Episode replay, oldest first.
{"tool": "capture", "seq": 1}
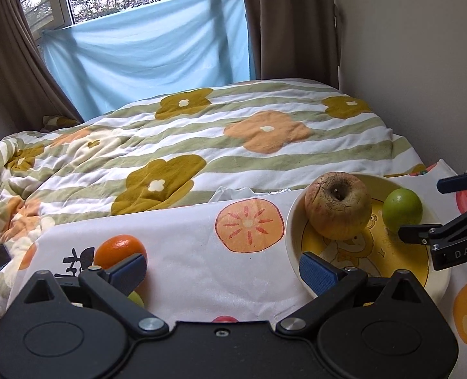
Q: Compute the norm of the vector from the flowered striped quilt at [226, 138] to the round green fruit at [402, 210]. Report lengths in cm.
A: Around 64.1 cm.
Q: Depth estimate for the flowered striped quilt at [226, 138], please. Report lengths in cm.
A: The depth is 79.5 cm.
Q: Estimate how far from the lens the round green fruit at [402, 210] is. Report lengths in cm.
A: Around 22.1 cm.
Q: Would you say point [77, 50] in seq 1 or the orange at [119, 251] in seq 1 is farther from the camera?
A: Point [77, 50] in seq 1 is farther.
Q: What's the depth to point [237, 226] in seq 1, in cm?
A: 29.2 cm from the camera.
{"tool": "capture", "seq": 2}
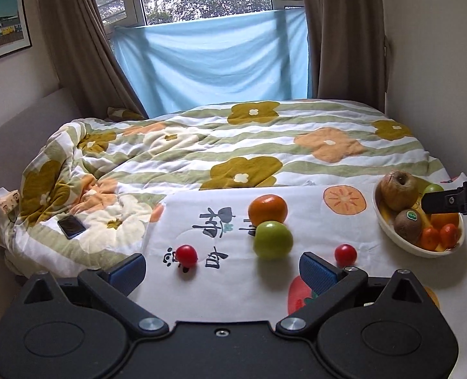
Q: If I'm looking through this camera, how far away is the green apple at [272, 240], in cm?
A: The camera is 31.4 cm from the green apple at [272, 240].
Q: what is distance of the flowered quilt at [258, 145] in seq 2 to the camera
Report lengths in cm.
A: About 96.1 cm.
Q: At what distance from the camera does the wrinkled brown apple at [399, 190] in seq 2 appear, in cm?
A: About 33.0 cm.
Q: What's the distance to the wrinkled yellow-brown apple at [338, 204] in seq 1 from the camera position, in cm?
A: About 21.7 cm.
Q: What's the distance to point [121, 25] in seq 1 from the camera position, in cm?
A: The depth is 109.1 cm.
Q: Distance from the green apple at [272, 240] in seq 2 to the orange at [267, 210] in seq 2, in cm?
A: ~5.9 cm
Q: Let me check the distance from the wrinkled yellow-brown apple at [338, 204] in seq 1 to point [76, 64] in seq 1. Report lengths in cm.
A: About 168.1 cm, straight-line.
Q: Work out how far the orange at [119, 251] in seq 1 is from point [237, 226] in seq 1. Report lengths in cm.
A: roughly 14.1 cm
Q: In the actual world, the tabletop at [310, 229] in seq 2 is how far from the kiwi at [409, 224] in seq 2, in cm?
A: 16.5 cm
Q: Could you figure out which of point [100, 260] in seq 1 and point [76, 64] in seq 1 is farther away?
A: Point [76, 64] in seq 1, I'd say.
